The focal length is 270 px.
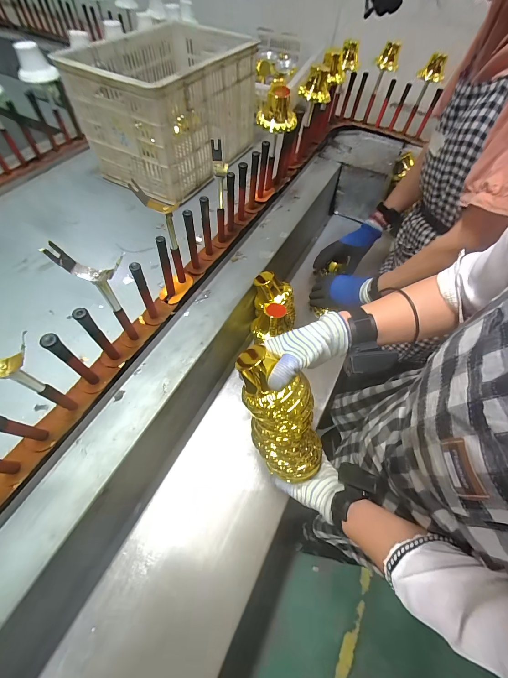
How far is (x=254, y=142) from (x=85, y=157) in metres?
0.542

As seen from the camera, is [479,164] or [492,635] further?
[479,164]

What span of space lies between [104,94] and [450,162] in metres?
0.739

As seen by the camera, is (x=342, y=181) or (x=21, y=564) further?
(x=342, y=181)

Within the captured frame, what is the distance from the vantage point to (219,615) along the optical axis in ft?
1.678

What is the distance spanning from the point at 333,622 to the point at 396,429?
3.434 ft

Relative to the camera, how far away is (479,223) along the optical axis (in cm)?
41.2

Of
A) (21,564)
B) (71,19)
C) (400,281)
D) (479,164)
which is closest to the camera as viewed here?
(21,564)

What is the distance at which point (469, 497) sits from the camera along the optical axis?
212mm

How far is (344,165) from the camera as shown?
92.6cm

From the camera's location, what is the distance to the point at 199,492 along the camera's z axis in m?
0.610

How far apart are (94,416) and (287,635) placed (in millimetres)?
1095

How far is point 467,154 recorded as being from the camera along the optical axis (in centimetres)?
44.5

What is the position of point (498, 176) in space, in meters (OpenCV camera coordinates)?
(0.334, -0.222, 0.370)

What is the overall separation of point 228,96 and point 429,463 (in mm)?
953

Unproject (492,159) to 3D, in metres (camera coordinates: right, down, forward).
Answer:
(0.337, -0.254, 0.382)

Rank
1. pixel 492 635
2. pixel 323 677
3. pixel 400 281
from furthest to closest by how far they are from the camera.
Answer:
pixel 323 677 > pixel 400 281 > pixel 492 635

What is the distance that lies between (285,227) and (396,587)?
764 millimetres

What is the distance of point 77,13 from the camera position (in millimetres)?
1264

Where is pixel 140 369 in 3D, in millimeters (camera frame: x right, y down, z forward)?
(-215, 59, 514)

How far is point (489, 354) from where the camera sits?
0.221 metres

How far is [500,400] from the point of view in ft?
0.652

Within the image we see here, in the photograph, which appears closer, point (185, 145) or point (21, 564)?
point (21, 564)
